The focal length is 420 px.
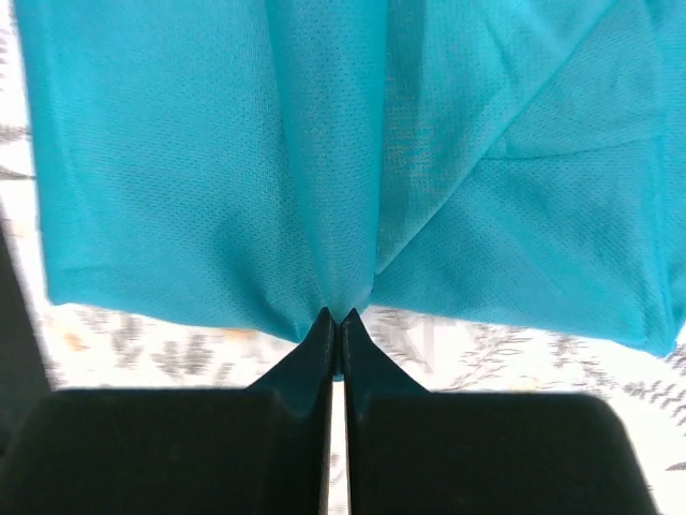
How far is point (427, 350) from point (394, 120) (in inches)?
3.78

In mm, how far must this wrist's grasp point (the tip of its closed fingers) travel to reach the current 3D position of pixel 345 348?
44

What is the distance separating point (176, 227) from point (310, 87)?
8.3 centimetres

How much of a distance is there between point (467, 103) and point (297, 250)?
0.080m

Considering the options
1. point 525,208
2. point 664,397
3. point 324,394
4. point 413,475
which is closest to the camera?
point 413,475

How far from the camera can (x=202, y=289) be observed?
17.2cm

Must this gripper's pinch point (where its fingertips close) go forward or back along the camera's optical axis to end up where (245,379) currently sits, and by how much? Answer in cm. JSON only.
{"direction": "forward", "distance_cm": 5.7}

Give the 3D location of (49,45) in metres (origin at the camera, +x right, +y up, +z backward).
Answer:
(-0.111, 0.082, -0.157)

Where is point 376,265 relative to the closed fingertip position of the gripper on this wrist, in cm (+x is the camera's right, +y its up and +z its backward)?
(1.4, 1.8, -0.8)

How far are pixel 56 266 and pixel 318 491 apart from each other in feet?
0.571

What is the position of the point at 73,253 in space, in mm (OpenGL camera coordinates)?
(-117, 4, -181)

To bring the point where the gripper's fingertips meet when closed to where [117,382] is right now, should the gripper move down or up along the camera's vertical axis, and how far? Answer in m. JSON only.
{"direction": "down", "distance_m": 0.045}

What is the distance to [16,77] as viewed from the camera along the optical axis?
17.7 cm

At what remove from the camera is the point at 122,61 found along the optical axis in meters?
0.153

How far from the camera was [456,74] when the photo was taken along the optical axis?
0.135 m

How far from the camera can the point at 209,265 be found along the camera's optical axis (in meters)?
0.169

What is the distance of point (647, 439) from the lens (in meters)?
0.175

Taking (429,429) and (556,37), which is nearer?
(429,429)

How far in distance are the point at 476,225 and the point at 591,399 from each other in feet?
0.396

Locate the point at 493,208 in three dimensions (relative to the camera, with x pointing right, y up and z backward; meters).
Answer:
(0.052, 0.019, -0.146)

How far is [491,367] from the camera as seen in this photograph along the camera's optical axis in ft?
0.585

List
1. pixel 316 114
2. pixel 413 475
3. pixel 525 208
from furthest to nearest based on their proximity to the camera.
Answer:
pixel 525 208 > pixel 316 114 > pixel 413 475

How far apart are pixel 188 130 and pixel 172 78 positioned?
0.018 m

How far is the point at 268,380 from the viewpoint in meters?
0.085

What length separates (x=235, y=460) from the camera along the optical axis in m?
0.031

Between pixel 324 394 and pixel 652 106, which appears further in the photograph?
pixel 652 106

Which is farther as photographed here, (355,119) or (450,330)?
(450,330)
